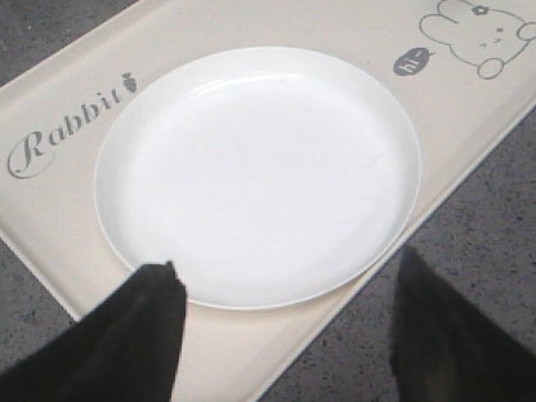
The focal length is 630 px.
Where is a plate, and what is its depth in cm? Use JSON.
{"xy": [259, 170], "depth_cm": 37.3}
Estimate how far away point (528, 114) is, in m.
0.391
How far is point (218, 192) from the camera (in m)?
0.364
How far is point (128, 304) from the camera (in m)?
0.098
